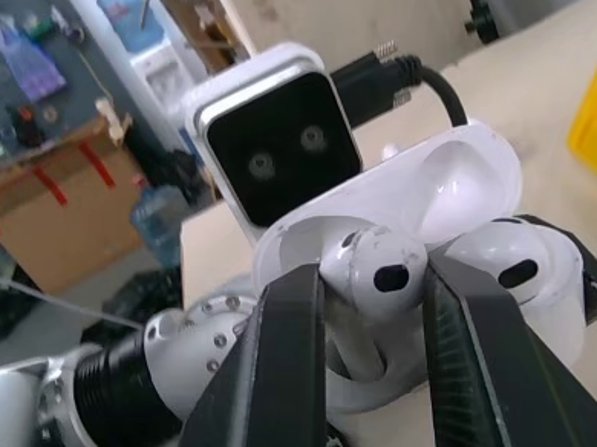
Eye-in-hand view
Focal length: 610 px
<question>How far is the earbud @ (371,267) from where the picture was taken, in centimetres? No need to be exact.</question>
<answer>about 9 centimetres</answer>
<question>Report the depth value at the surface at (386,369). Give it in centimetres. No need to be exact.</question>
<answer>about 11 centimetres</answer>
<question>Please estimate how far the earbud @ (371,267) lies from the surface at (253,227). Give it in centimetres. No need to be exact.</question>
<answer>about 10 centimetres</answer>
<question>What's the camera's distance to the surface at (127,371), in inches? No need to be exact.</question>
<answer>about 10 inches</answer>
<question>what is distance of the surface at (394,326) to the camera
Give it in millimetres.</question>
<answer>about 104 millimetres</answer>
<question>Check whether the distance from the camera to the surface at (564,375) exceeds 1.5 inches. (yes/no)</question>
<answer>yes</answer>
